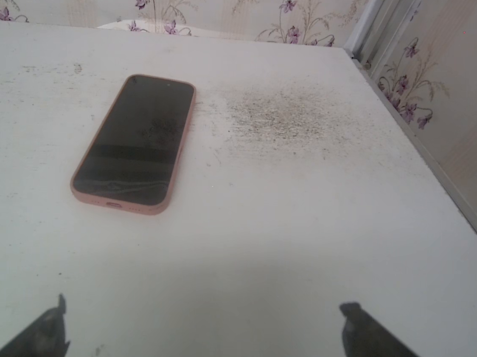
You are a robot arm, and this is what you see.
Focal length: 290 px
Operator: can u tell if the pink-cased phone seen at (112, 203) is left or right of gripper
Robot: Left.
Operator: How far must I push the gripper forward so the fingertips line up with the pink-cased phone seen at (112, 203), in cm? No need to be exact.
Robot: 11 cm.
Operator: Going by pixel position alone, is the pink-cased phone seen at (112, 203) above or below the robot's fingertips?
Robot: Above.
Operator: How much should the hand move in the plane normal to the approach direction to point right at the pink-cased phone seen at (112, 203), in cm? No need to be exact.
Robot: Left: 7 cm and down: 3 cm.
